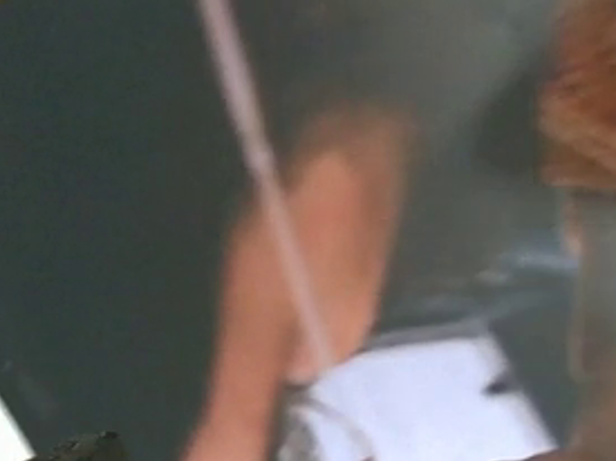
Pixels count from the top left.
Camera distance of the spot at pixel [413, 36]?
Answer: 20.3 cm.
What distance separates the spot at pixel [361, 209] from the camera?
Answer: 22.4 cm.
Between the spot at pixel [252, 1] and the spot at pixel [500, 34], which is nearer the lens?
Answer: The spot at pixel [500, 34].
